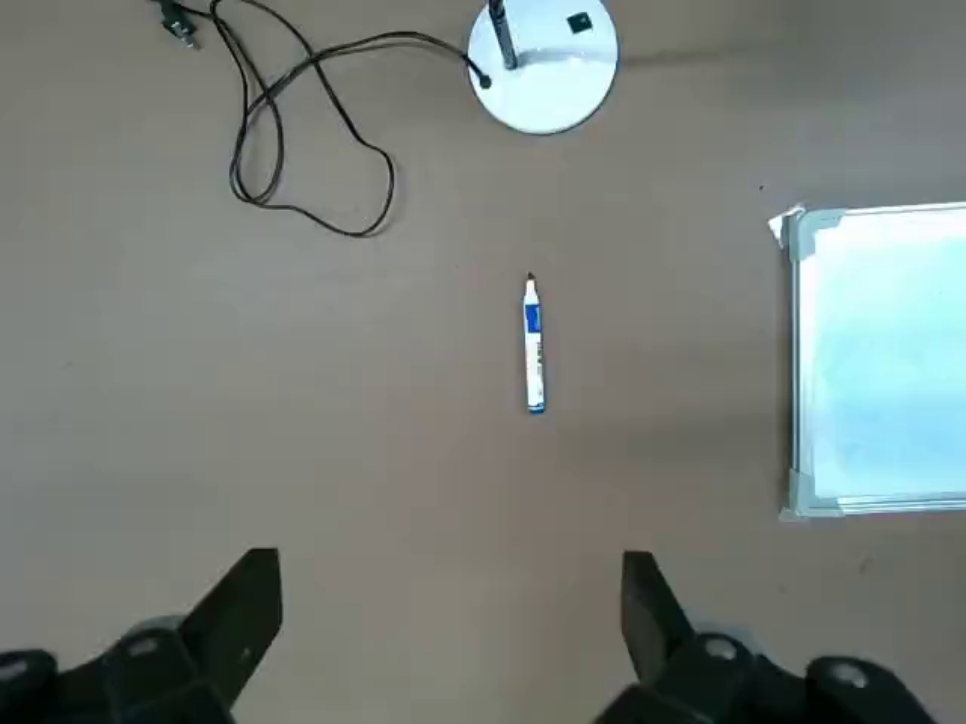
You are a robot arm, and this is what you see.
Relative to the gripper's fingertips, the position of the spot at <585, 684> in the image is lower.
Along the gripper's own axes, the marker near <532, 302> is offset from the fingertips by 4.6 cm to the right, 6.4 cm up and 42.3 cm forward.
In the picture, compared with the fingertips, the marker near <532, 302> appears higher.
